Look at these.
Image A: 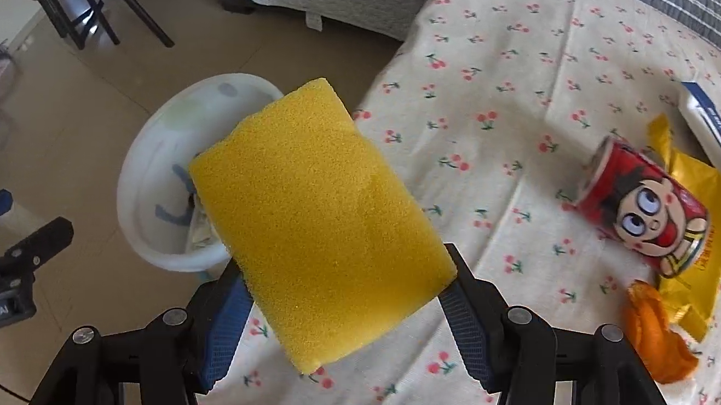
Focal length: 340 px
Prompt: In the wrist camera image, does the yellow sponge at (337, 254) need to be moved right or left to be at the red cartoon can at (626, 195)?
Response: Right.

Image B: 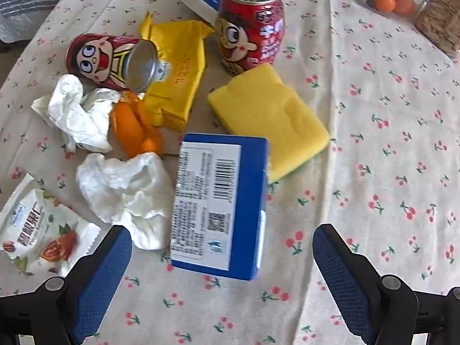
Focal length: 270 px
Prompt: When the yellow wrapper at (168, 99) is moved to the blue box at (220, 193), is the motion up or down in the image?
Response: Down.

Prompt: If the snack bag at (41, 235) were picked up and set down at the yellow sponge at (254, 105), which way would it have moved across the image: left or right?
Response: Right.

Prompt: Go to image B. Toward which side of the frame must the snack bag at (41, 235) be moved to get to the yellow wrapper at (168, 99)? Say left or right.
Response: Right.

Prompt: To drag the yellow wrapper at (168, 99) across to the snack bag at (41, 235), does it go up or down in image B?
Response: Down.

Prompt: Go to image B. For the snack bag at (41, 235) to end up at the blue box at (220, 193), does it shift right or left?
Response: Right.

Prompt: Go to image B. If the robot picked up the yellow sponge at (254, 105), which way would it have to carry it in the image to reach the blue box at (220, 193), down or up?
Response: Down.

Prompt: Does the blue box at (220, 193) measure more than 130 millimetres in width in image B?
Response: Nope.

